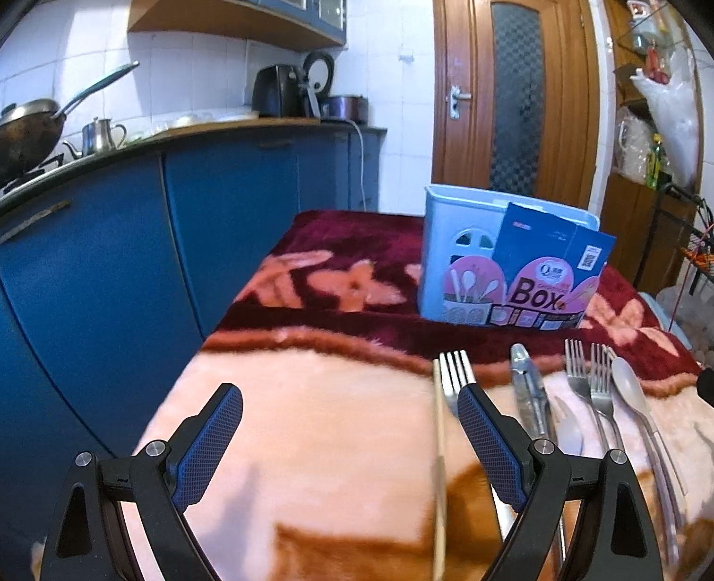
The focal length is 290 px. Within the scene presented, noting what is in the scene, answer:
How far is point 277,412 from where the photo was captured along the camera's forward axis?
0.551 ft

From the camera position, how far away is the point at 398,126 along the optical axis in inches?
53.70

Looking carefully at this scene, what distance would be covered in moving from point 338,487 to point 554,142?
5.227ft

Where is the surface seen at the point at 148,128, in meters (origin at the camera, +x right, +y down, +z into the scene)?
(-0.739, -0.593, 0.727)

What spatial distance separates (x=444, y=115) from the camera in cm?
122.3

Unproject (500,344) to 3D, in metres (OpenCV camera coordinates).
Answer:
(0.122, 0.044, 0.223)

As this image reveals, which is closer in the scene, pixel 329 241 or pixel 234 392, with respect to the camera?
pixel 234 392

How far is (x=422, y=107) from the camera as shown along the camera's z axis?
1.26 m

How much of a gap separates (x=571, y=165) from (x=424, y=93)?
825 mm

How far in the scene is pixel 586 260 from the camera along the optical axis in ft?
0.64

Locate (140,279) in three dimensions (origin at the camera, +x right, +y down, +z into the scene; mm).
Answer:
(-429, -27, 463)

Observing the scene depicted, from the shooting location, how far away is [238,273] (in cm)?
73.4

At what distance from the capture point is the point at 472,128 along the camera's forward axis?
120.3 cm

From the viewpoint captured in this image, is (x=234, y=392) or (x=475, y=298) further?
(x=475, y=298)

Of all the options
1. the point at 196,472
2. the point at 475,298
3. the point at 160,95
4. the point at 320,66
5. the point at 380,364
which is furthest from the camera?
the point at 320,66

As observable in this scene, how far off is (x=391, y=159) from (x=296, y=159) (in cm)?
78.8

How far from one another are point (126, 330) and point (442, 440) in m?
0.59

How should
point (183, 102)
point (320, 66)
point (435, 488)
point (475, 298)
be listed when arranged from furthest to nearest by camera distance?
point (320, 66), point (183, 102), point (475, 298), point (435, 488)

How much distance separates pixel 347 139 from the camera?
3.606ft

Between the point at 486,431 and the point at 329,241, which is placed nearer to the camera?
the point at 486,431

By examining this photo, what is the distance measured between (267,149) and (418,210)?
1023mm

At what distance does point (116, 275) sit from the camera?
409 mm

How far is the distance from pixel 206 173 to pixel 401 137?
45.35 inches
